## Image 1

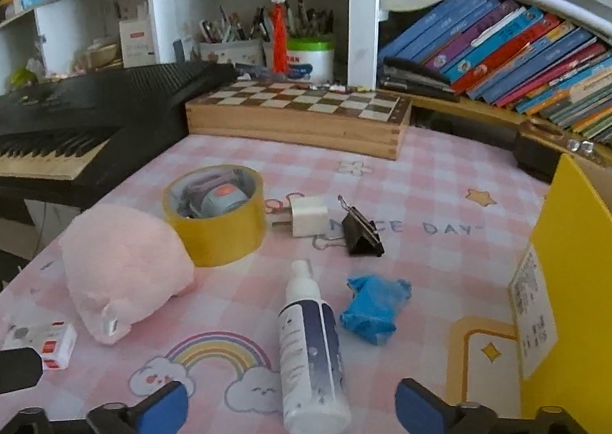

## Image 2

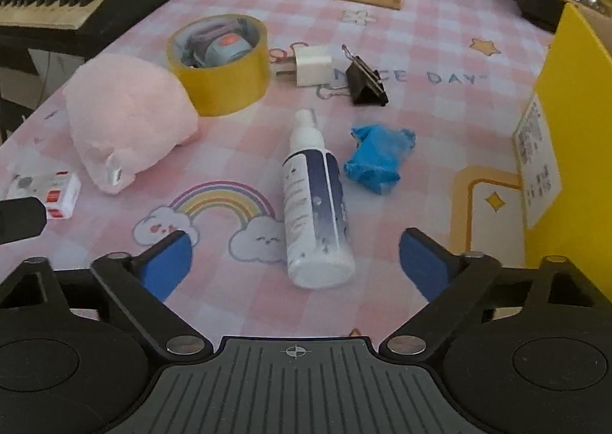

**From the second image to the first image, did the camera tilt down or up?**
Up.

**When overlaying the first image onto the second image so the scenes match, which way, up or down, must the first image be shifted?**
Up.

